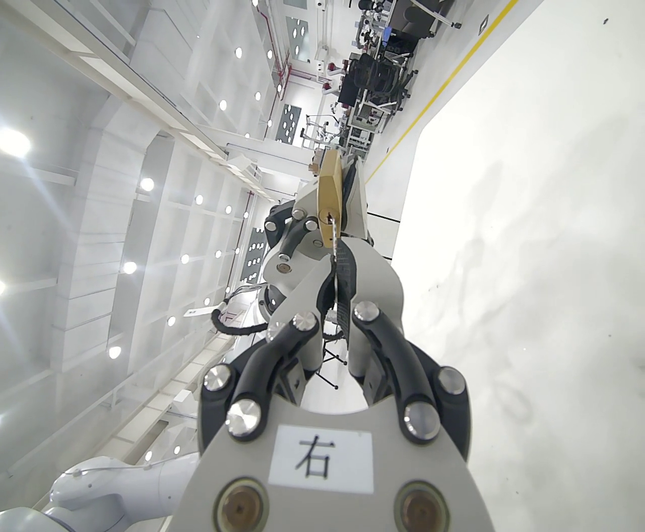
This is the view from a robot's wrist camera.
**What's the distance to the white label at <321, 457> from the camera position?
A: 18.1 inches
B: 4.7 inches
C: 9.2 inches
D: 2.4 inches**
D

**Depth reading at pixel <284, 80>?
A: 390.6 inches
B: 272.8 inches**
B

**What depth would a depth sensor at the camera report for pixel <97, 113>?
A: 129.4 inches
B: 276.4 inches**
A

